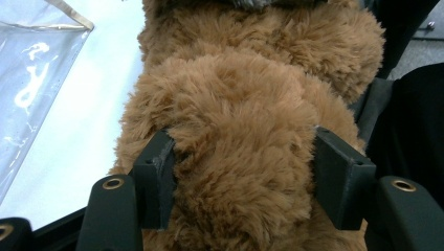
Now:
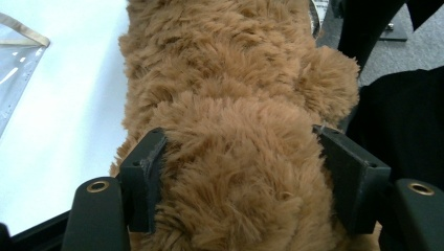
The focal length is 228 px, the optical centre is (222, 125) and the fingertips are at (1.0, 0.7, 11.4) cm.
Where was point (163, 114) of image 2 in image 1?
[211, 70]
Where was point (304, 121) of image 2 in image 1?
[344, 70]
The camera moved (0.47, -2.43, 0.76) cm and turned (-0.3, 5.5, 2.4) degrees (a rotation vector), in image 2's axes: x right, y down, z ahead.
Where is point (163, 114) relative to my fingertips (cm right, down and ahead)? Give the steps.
Same point in image 1: (211, 70)
Lens distortion: small
Corrected for the turn = (211, 70) rotated by (0.3, -5.5, -2.4) degrees = (187, 69)
Shift in y = 69 − 114 = -45 px
Pixels from centre = 69 − 125 = -56 px
Depth = (focal length × move down − pixels from centre × move ahead) / shift = (228 × (-2.43) − (-56) × 0.76) / (-45) = (-554.04 − (-42.56)) / (-45) = -511.48 / (-45) = 11.4 cm
Right of the camera = (x − centre x) × depth / focal length = (163 − 222) × 11.4 / 228 = -3.0 cm
Down from the camera = (y − centre y) × depth / focal length = (114 − 125) × 11.4 / 228 = -0.6 cm
Offset = (right, down, depth) − fingertips = (-3.0, -0.6, 11.4) − (1.0, 0.7, 11.4) = (-4.0, -1.3, 0.0) cm
Between the fingers? maybe
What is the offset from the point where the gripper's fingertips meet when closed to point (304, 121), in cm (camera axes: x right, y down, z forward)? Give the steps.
Same point in image 1: (344, 70)
Lens distortion: small
Corrected for the turn = (344, 70) rotated by (0.3, -5.5, -2.4) degrees = (315, 67)
Shift in y = 67 − 121 = -54 px
Pixels from centre = 67 − 125 = -58 px
Depth = (focal length × move down − pixels from centre × move ahead) / shift = (228 × (-2.43) − (-58) × 0.76) / (-54) = (-554.04 − (-44.08)) / (-54) = -509.96 / (-54) = 9.4 cm
Right of the camera = (x − centre x) × depth / focal length = (304 − 222) × 9.4 / 228 = 3.4 cm
Down from the camera = (y − centre y) × depth / focal length = (121 − 125) × 9.4 / 228 = -0.2 cm
Offset = (right, down, depth) − fingertips = (3.4, -0.2, 9.4) − (1.0, 0.7, 11.4) = (2.4, -0.9, -2.0) cm
Between the fingers? maybe
